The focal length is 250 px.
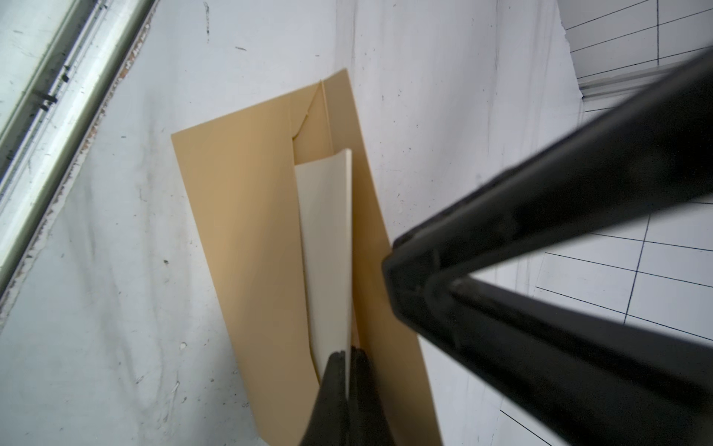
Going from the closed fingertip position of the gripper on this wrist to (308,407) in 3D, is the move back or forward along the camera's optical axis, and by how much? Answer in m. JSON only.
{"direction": "forward", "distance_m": 0.040}

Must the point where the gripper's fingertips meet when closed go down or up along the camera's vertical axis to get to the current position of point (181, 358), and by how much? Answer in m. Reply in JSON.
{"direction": "down", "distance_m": 0.029}

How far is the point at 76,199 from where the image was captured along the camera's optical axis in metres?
0.12

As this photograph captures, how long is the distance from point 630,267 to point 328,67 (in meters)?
0.66

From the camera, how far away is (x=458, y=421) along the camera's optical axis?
1.331ft

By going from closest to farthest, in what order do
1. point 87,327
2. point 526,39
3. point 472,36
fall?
point 87,327 < point 472,36 < point 526,39

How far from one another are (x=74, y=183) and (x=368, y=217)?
0.14 meters

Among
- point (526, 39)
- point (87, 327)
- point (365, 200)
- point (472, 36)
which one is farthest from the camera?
point (526, 39)

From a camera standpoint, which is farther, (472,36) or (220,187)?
(472,36)

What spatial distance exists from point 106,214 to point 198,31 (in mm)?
105

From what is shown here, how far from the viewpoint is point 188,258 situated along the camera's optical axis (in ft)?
0.50

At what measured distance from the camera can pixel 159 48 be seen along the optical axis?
0.13 meters

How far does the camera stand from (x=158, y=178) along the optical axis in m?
0.14

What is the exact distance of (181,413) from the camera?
0.16 metres

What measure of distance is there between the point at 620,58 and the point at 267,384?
783 millimetres

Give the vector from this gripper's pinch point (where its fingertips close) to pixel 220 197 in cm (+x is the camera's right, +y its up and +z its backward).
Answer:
(-7.2, 6.3, -4.3)

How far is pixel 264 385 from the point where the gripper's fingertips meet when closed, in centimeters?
10.0

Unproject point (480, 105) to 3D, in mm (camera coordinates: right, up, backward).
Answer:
(173, 145, -330)

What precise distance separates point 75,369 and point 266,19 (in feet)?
0.70

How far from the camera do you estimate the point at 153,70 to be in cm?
13.2

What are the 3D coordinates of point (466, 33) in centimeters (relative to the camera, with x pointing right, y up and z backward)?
(13.8, 20.6, -29.2)

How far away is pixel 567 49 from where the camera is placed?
0.51 meters

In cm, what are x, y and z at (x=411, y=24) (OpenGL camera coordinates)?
(5.9, 17.6, -23.7)

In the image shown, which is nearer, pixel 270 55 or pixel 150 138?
pixel 150 138

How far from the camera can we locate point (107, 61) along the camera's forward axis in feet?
0.40

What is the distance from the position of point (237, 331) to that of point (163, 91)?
0.454ft
